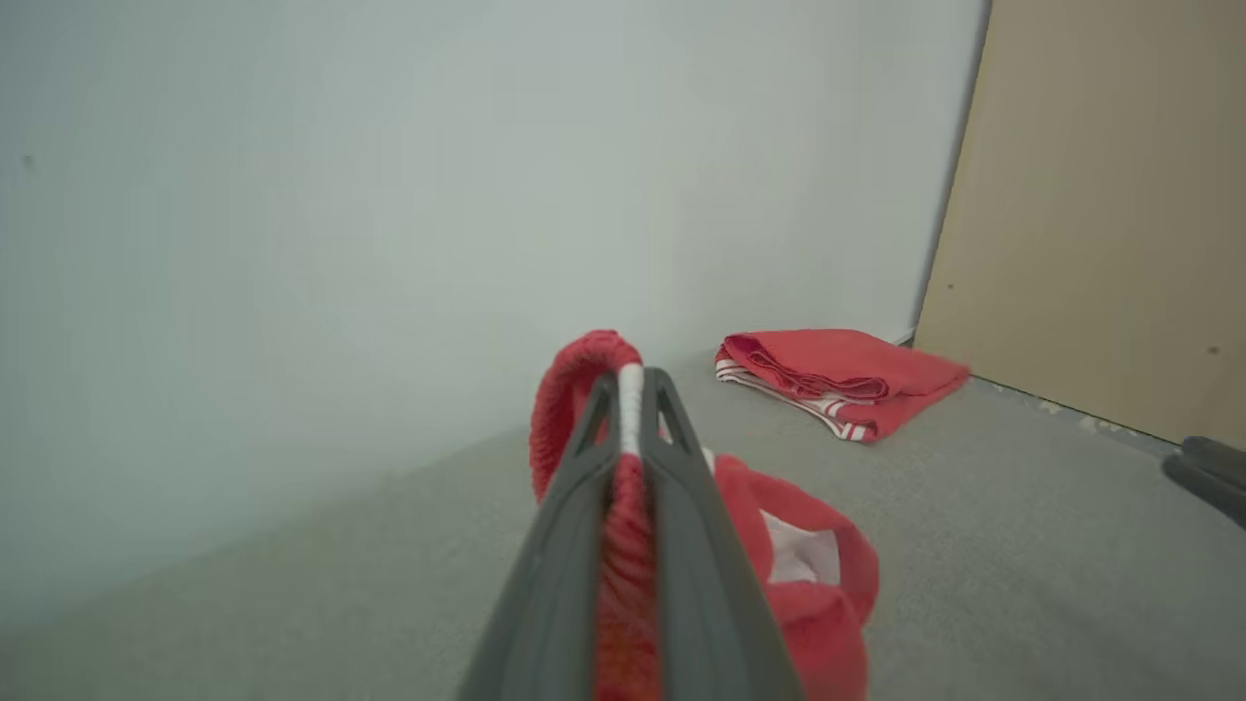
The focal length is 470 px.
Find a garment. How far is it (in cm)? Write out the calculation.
Location: (859, 381)
Opposite edges: (722, 343), (923, 408)
Apparent size = √((923 − 722)² + (408 − 343)²) = 211 px
Physical size ≈ 19.7 cm
Distance = focal length × physical size ÷ apparent size = 470 × 19.7 ÷ 211 = 43.9 cm
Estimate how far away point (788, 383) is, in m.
0.45
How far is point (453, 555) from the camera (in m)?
0.29
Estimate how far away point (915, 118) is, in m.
0.93
